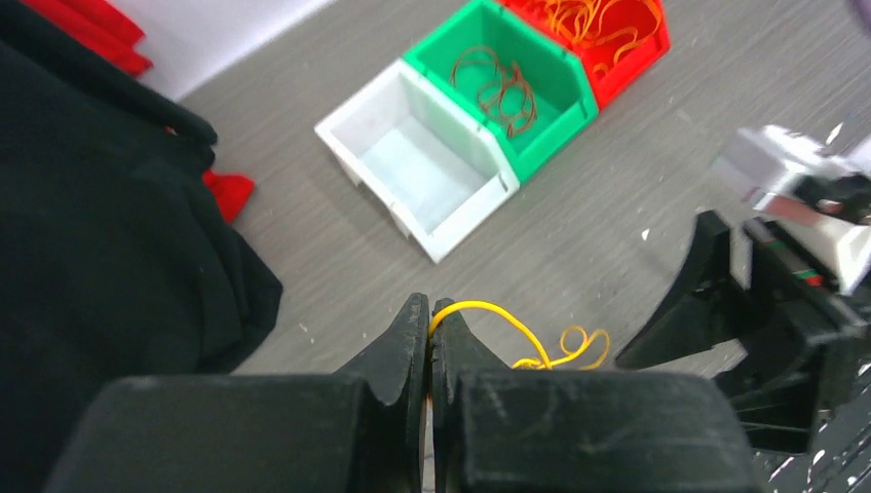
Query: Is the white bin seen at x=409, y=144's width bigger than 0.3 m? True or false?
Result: false
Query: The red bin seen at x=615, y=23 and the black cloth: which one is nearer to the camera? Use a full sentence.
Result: Of the red bin seen at x=615, y=23 and the black cloth, the one in front from the camera's view is the black cloth.
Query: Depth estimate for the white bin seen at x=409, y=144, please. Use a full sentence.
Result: The white bin seen at x=409, y=144 lies at roughly 0.525 m from the camera.
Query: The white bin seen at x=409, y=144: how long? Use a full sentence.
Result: The true length of the white bin seen at x=409, y=144, not its pixel size, is 0.187 m.
